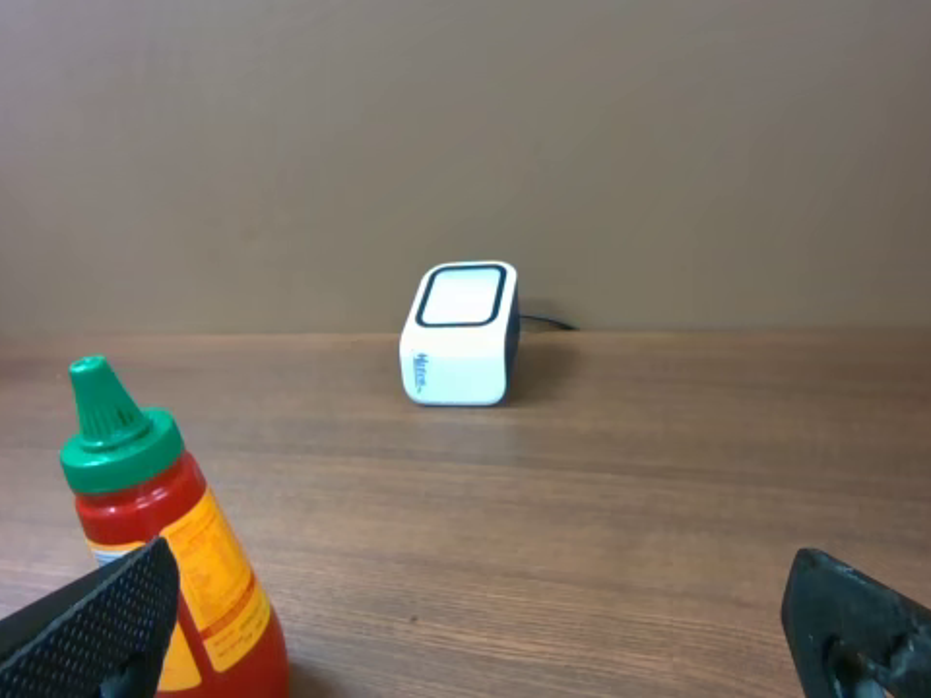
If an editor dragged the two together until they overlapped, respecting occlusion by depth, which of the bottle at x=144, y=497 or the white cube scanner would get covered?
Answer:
the white cube scanner
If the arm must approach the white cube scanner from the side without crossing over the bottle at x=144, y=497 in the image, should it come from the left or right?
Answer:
right
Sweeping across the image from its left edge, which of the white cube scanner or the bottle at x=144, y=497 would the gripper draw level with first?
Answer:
the bottle
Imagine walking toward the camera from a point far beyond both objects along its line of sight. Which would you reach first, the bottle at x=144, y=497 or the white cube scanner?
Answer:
the white cube scanner
